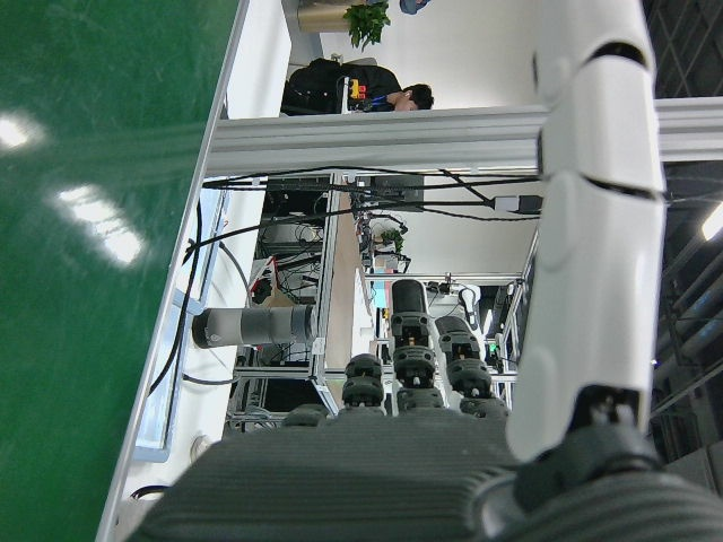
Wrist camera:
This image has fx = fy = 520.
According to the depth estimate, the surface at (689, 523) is 2.7in from the camera.
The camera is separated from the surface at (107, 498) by 10.5in.
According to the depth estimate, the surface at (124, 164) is 11.1in from the camera.
